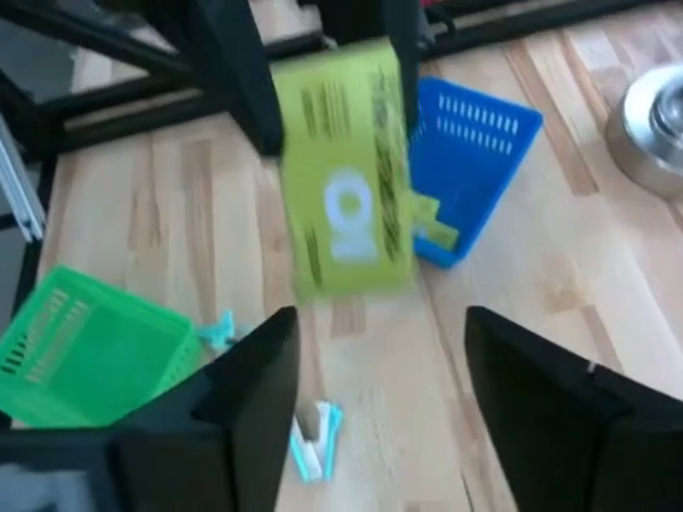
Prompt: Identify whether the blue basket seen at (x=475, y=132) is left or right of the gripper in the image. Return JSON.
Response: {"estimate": "right"}

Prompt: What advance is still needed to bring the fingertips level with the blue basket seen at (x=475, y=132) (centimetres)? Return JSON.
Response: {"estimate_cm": 34.2}

